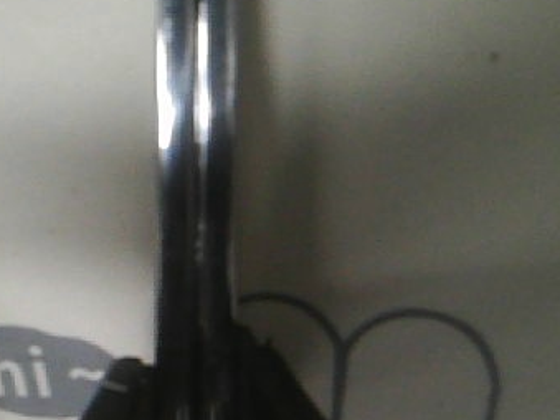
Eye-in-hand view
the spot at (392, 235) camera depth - 120 mm
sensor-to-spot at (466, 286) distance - 121 mm
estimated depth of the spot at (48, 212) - 125 mm
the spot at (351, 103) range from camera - 113 mm
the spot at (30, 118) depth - 119 mm
